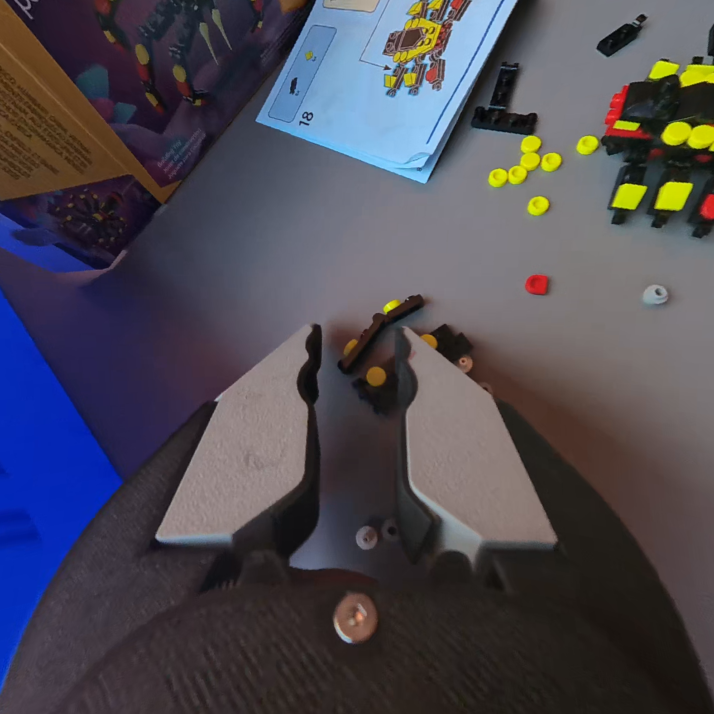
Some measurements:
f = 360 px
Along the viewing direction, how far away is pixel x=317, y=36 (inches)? approximately 7.7 inches
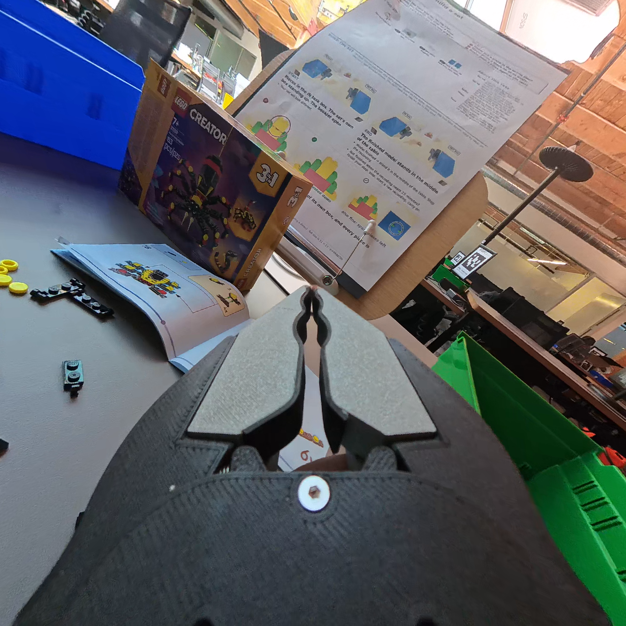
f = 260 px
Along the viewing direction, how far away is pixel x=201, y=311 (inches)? approximately 8.7 inches
